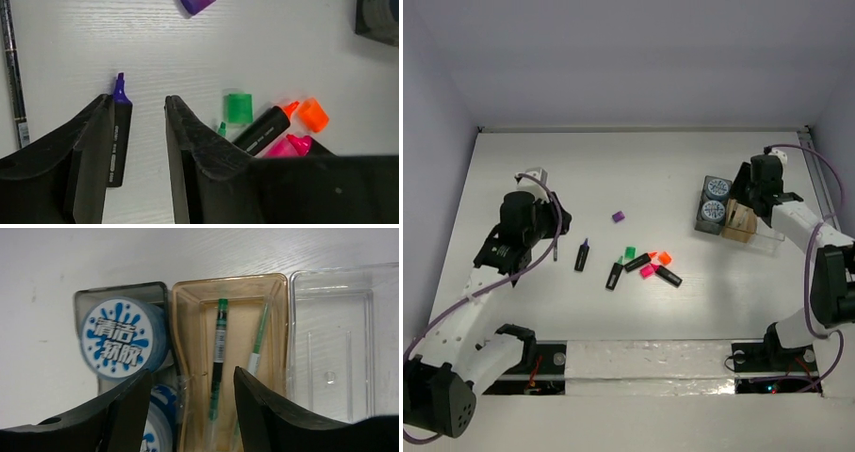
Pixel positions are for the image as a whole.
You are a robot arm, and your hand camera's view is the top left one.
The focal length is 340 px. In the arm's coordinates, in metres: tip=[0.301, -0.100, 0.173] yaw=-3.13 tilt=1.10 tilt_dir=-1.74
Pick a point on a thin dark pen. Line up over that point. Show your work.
Thin dark pen: pixel (11, 69)
Going straight down, the gripper lands at: (84, 114)
Error right in the image: about -0.063 m
Error up in the image: about 0.037 m
Image right, in the arm's axes = (cos(yaw), sin(yaw)) = (cos(-3.13), sin(-3.13)) = (-1.000, -0.012)
Image up, in the arm's axes = (-sin(yaw), cos(yaw)) = (0.012, -1.000)
Move = error right * image right + error up * image up = -0.063 * (-1.000, -0.012) + 0.037 * (0.012, -1.000) = (0.063, -0.036) m
Goal = tip + move = (0.301, -0.100) + (0.063, -0.036) = (0.364, -0.136) m
Distance to move = sqrt(0.063^2 + (-0.036)^2) = 0.073 m
Lined up to begin with (within 0.02 m)? 0.073 >= 0.02, so no
